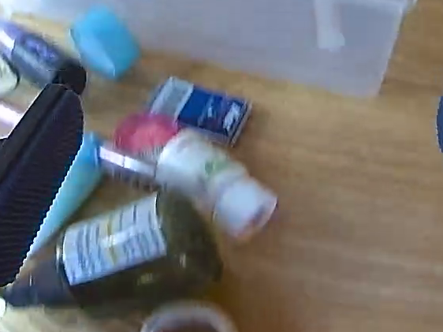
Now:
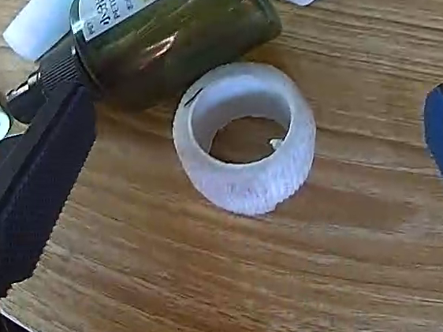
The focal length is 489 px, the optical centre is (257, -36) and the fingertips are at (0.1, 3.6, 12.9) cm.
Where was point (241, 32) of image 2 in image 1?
[190, 284]
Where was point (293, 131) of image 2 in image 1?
out of view
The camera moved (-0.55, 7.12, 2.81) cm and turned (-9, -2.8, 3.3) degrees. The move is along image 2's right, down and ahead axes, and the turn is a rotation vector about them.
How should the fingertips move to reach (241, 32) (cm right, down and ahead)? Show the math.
Match in image 1: (190, 284)
Lens distortion: too large to triangulate
Estimated depth ≈ 12.9 cm
Right of the camera = (x - centre x) · depth / focal length = (241 - 257) · 12.9 / 489 = -0.4 cm
Down from the camera = (y - centre y) · depth / focal length = (32 - (-36)) · 12.9 / 489 = 1.8 cm
From the fingertips = (right, down, depth) - fingertips = (-0.4, 1.8, 12.9) - (0.1, 3.6, 12.9) = (-0.5, -1.8, 0.0) cm
Between the fingers? maybe
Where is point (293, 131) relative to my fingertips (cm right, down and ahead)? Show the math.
Match in image 1: out of view, so can't triangulate
Estimated depth ≈ 11.7 cm
Right of the camera ≈ 0.9 cm
Down from the camera ≈ 4.2 cm
From the fingertips = (right, down, depth) - fingertips = (0.9, 4.2, 11.7) - (0.1, 3.6, 12.9) = (0.8, 0.6, -1.2) cm
Between the fingers? yes
